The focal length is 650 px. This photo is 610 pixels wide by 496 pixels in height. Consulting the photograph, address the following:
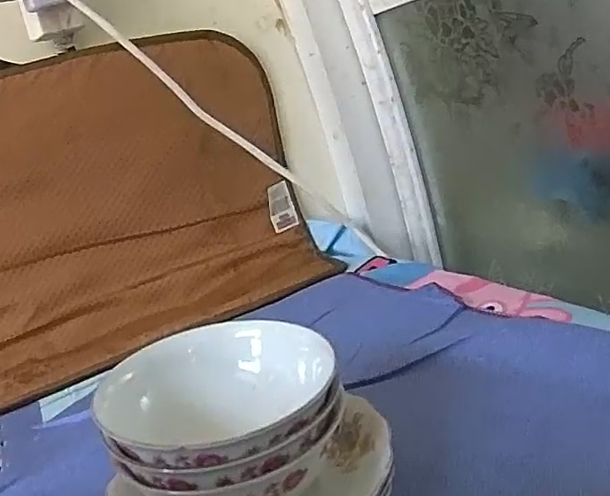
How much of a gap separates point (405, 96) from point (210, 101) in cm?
20.1

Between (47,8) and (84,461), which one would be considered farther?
(47,8)

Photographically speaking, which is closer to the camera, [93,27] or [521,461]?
[521,461]

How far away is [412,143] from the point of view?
2.258ft

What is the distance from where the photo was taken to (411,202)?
2.336 ft

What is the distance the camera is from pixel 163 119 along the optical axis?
61.9 centimetres

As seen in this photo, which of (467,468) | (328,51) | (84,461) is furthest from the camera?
(328,51)

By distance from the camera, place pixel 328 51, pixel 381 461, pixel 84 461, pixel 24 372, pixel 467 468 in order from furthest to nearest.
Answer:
pixel 328 51 → pixel 24 372 → pixel 84 461 → pixel 467 468 → pixel 381 461

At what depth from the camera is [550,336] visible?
34.0cm

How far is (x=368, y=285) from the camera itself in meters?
0.518

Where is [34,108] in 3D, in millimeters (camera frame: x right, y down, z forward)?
(-239, -134, 561)

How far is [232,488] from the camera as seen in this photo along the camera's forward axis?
0.197 m

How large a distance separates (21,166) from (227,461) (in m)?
0.454

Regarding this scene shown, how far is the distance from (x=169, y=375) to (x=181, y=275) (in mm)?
376

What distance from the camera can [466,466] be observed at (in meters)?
0.263

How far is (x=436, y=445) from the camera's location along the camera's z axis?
282 millimetres

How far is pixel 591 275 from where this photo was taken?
0.549 meters

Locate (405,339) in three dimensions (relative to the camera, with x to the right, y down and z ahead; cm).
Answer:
(6.1, 5.3, 39.2)

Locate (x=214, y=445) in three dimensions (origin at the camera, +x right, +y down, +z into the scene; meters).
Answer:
(-0.026, 0.060, 0.192)

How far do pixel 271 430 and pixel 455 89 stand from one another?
0.488m

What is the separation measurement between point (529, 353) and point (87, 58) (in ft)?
1.527

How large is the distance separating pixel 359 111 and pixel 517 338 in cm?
40.7

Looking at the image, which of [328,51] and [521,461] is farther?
[328,51]
